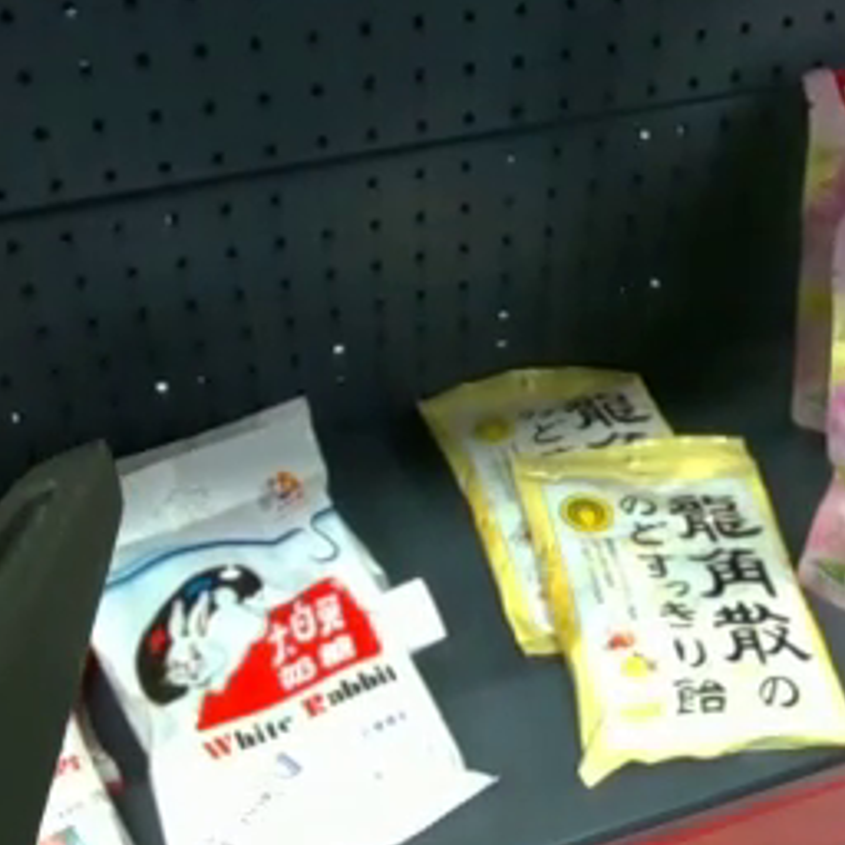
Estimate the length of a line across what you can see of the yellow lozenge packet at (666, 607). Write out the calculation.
True size ≈ 12.3 cm
Endpoints: (559, 631), (795, 579)
Size in pixels = √((795 − 559)² + (631 − 579)²) = 242 px
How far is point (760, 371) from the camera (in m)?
0.658
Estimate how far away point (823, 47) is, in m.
0.562
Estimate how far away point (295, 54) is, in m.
0.477
